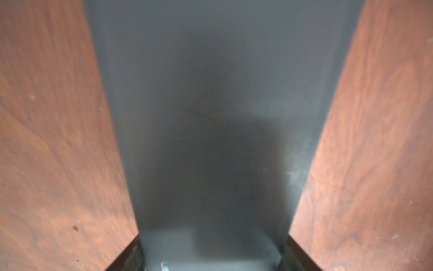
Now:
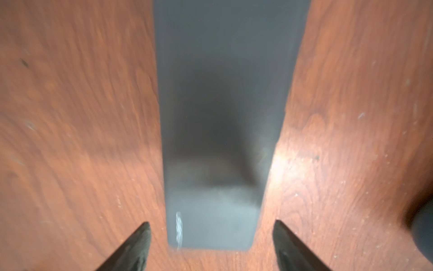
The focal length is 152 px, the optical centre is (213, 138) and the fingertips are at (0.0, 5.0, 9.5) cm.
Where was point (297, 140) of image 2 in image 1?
[331, 257]
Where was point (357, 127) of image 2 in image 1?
[390, 244]
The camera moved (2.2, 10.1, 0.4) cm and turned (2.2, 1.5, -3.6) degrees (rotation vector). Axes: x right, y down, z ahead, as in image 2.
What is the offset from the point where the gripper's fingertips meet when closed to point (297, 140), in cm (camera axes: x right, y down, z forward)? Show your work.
Match in image 1: (331, 257)
Lens distortion: small
Corrected for the turn = (331, 257) rotated by (-2.2, -1.5, 3.6) degrees = (320, 272)
Parallax in y = 272 - 140 = 132 px
Pixels from centre = 272 - 138 = 134 px
Depth = (focal length * move down - pixels from centre * move ahead) / parallax = (152 * 10.1 - 134 * 0.4) / 132 = (1535.2 - 53.6) / 132 = 1481.6 / 132 = 11.2 cm
Right of the camera = (x - centre x) * depth / focal length = (297 - 213) * 11.2 / 152 = 6.2 cm
Down from the camera = (y - centre y) * depth / focal length = (140 - 138) * 11.2 / 152 = 0.1 cm
Offset = (right, down, depth) - fingertips = (6.2, 0.1, 11.2) - (0.0, 5.0, 9.5) = (6.2, -4.9, 1.7) cm
Is that point where the fingertips would close? no
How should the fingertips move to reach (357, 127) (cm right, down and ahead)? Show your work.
Match in image 1: (390, 244)
Lens distortion: small
Corrected for the turn = (390, 244) rotated by (-2.2, -1.5, 3.6) degrees = (379, 261)
Parallax in y = 261 - 127 = 134 px
Pixels from centre = 261 - 138 = 123 px
Depth = (focal length * move down - pixels from centre * move ahead) / parallax = (152 * 10.1 - 123 * 0.4) / 134 = (1535.2 - 49.2) / 134 = 1486 / 134 = 11.1 cm
Right of the camera = (x - centre x) * depth / focal length = (357 - 213) * 11.1 / 152 = 10.5 cm
Down from the camera = (y - centre y) * depth / focal length = (127 - 138) * 11.1 / 152 = -0.8 cm
Offset = (right, down, depth) - fingertips = (10.5, -0.8, 11.1) - (0.0, 5.0, 9.5) = (10.5, -5.8, 1.6) cm
Is that point where the fingertips would close? no
